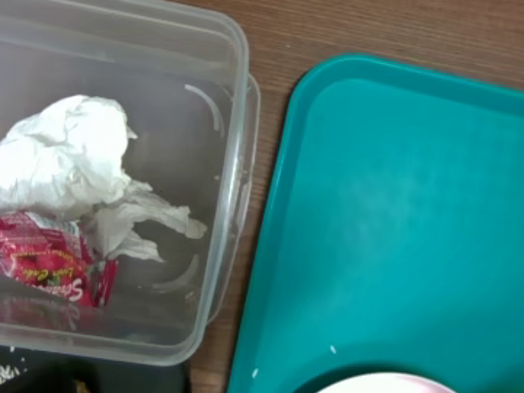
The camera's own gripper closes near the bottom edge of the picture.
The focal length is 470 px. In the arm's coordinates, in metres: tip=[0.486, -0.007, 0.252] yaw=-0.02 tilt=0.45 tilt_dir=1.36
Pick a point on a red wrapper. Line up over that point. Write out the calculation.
Red wrapper: at (28, 246)
Spot straight below the gripper: (268, 261)
Error right in the image ≈ -0.147 m
Error up in the image ≈ 0.013 m
Image right, in the arm's axes = (cos(yaw), sin(yaw)) = (cos(-0.02), sin(-0.02)) = (1.000, -0.020)
Image up, in the arm's axes = (-sin(yaw), cos(yaw)) = (0.020, 1.000)
Move = error right · image right + error up · image up = -0.147 · (1.000, -0.020) + 0.013 · (0.020, 1.000) = (-0.147, 0.016) m
Goal = tip + move = (0.486, -0.007) + (-0.147, 0.016) = (0.339, 0.009) m
Length of the move = √((-0.147)² + 0.016²) = 0.148 m
Already lined up (within 0.02 m)? 0.148 ≥ 0.02, so no
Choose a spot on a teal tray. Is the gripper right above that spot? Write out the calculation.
Teal tray: at (473, 204)
Spot straight below the gripper: (268, 261)
Error right in the image ≈ 0.154 m
Error up in the image ≈ 0.044 m
Image right, in the arm's axes = (cos(yaw), sin(yaw)) = (cos(-0.02), sin(-0.02)) = (1.000, -0.020)
Image up, in the arm's axes = (-sin(yaw), cos(yaw)) = (0.020, 1.000)
Move = error right · image right + error up · image up = 0.154 · (1.000, -0.020) + 0.044 · (0.020, 1.000) = (0.155, 0.041) m
Goal = tip + move = (0.486, -0.007) + (0.155, 0.041) = (0.641, 0.034) m
Length of the move = √(0.155² + 0.041²) = 0.160 m
Lined up (within 0.02 m)? 0.160 ≥ 0.02, so no
